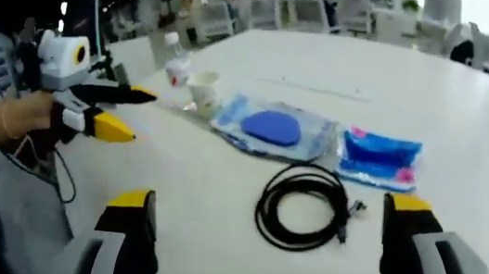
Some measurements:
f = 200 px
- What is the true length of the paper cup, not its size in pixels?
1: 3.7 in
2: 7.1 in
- 1
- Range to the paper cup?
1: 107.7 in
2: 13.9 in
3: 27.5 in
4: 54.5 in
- 2
